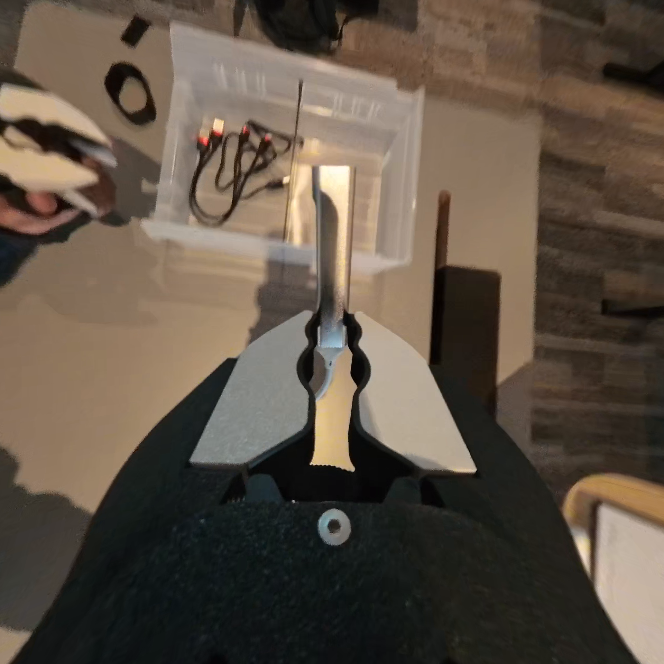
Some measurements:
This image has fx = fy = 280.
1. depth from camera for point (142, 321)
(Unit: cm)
Point (142, 321) is at a depth of 35.6 cm.
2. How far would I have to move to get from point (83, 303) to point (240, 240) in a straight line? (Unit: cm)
The straight-line distance between point (83, 303) and point (240, 240) is 22.5 cm.
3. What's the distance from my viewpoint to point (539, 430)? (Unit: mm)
The camera sees point (539, 430) at a depth of 1298 mm.
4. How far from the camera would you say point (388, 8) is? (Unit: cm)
From the viewpoint of this photo, point (388, 8) is 131.5 cm away.
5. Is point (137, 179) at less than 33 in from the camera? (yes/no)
yes
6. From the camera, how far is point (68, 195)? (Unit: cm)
Along the camera's viewing axis, point (68, 195) is 22.8 cm out.
